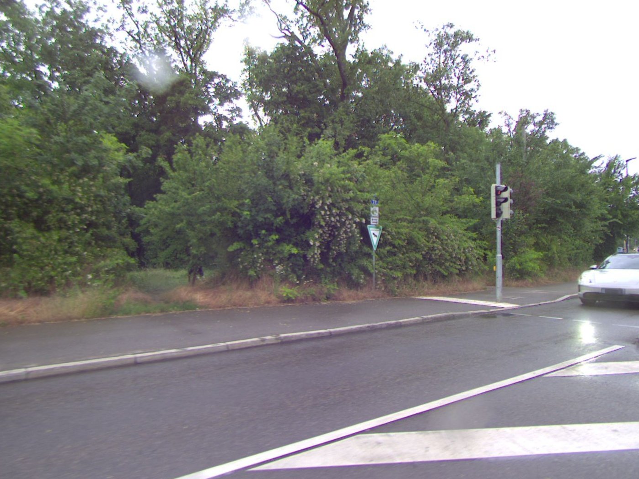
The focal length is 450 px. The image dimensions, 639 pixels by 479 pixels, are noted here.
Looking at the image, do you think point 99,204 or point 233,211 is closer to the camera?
point 99,204

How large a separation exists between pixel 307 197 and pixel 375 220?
2879 mm

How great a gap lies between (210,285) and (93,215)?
142 inches

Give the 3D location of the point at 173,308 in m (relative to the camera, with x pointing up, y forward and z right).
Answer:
(-1.54, 10.20, -3.38)

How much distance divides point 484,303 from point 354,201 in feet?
13.7

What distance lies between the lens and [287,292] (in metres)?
11.8

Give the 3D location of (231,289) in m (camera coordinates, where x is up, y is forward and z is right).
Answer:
(-1.25, 11.59, -2.31)

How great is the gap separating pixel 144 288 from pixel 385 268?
727cm

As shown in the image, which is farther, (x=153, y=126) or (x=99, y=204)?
(x=153, y=126)

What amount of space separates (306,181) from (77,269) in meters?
6.32

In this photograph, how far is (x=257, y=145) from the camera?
41.7 ft

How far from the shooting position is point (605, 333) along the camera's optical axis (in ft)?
26.0

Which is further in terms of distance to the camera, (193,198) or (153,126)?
(153,126)

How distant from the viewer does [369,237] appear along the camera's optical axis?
45.7 feet

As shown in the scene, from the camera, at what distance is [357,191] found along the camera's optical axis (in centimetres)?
1230

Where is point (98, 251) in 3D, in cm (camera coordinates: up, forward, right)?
(-29, 1111, -563)

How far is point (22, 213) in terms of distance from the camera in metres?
10.3

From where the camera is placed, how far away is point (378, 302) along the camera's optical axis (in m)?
11.4

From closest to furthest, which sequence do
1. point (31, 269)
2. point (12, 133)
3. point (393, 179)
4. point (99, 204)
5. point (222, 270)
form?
1. point (12, 133)
2. point (31, 269)
3. point (99, 204)
4. point (222, 270)
5. point (393, 179)

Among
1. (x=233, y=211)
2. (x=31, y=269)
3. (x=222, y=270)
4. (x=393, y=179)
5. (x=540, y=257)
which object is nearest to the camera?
(x=31, y=269)

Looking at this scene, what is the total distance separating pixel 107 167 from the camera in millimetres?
11601

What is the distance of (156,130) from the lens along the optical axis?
26702mm

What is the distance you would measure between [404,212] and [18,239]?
12046mm
